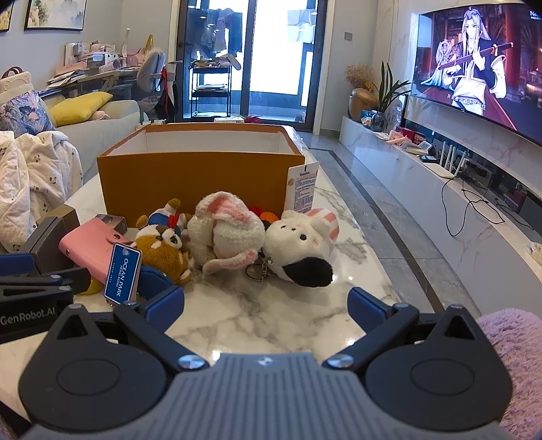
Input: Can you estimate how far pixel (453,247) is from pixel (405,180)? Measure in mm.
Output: about 586 mm
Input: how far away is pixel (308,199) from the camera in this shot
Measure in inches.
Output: about 13.3 in
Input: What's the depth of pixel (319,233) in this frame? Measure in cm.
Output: about 27.3 cm
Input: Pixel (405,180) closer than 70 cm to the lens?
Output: no
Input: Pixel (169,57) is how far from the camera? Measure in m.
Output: about 2.231 m
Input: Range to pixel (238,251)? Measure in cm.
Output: about 24.3 cm
